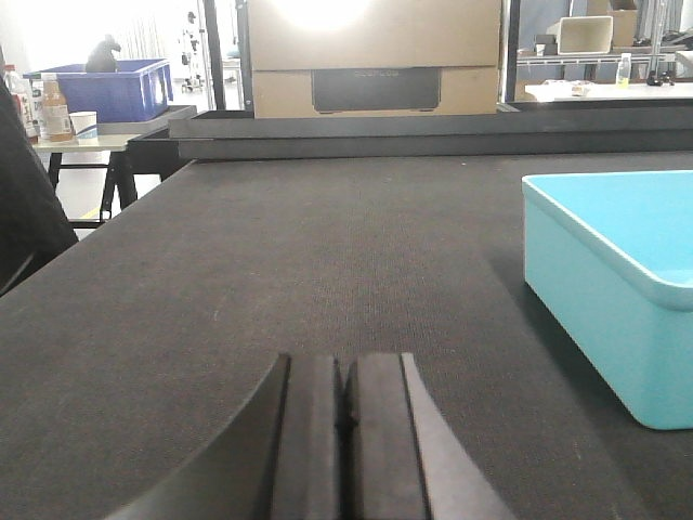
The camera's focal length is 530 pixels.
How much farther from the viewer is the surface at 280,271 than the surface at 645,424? 22.8cm.
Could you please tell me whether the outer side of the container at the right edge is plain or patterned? The outer side of that container is plain, with no pattern.
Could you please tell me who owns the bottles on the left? I can't tell from the photo.
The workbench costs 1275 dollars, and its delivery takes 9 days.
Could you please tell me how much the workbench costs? The workbench costs 1275 dollars.
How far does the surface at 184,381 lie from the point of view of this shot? 37.6cm.
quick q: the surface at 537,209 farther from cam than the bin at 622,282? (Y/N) Y.
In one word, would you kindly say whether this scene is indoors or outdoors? Indoors
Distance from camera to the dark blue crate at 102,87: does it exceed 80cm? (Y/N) Y.
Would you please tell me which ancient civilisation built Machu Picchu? Machu Picchu was built by the Inca civilisation.
